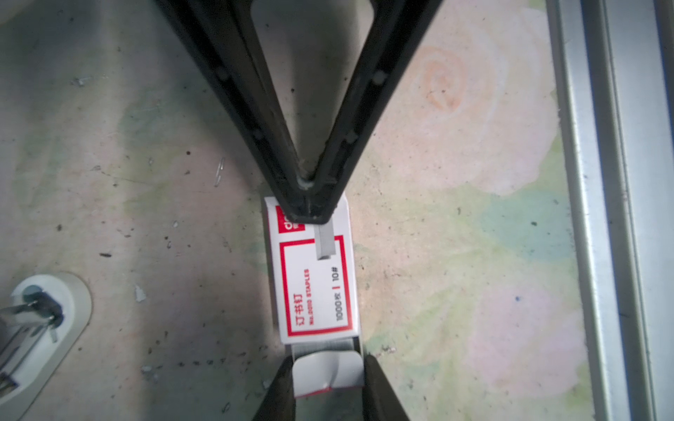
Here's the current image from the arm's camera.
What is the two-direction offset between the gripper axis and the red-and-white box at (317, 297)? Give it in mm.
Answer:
Go 3 mm to the left and 28 mm up.
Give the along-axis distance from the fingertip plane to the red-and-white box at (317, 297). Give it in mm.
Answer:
6 mm along the approach axis.
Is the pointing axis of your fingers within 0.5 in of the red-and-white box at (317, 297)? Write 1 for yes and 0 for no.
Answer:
0
